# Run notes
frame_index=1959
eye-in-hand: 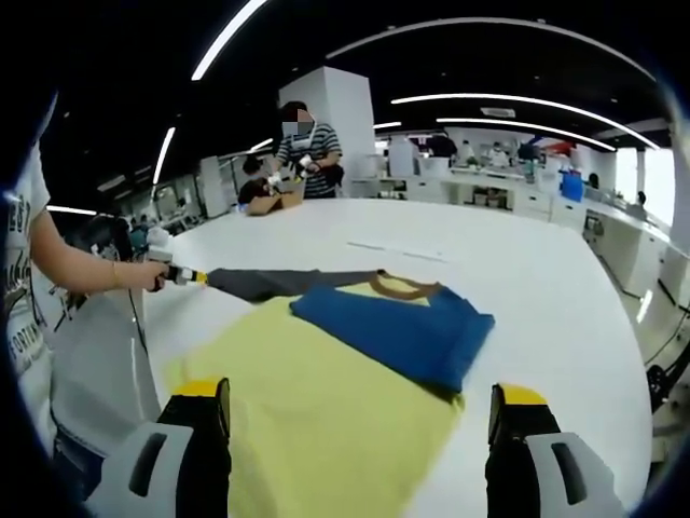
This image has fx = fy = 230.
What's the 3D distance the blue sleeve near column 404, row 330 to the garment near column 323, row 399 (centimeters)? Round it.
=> 14 cm
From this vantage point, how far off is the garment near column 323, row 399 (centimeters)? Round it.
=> 21 cm
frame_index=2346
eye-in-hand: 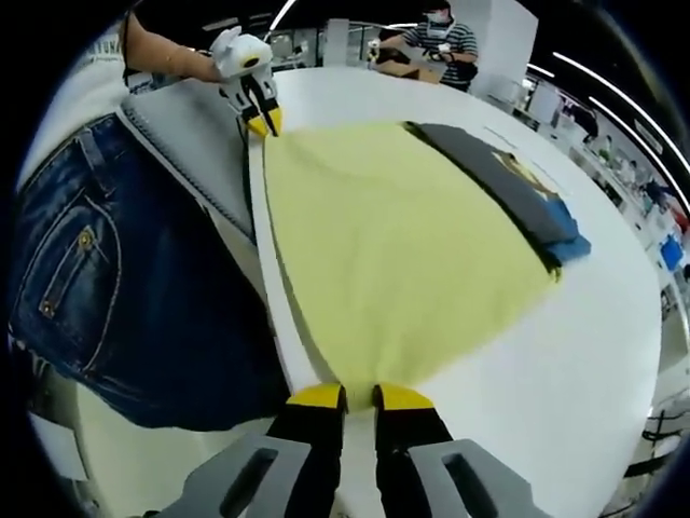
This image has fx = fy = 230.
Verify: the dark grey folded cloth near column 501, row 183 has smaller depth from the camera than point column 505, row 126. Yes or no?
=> yes
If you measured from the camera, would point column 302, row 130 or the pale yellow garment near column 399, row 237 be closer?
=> the pale yellow garment near column 399, row 237
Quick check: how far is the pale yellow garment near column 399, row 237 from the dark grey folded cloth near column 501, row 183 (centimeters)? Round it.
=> 20 cm
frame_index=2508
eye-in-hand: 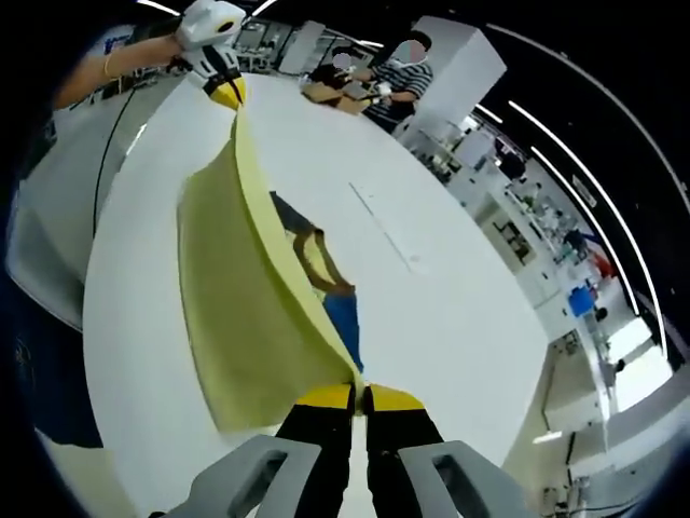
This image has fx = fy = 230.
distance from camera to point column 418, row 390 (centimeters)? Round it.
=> 30 cm
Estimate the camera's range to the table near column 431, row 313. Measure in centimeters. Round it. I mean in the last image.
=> 41 cm
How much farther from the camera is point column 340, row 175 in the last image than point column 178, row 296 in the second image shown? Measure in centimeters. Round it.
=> 41 cm
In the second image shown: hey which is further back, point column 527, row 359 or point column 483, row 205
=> point column 483, row 205
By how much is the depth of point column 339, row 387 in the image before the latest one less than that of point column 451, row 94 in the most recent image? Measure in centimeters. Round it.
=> 205 cm
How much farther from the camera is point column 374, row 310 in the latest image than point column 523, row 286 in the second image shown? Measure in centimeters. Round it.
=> 20 cm
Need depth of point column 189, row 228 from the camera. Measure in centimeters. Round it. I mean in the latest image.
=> 24 cm
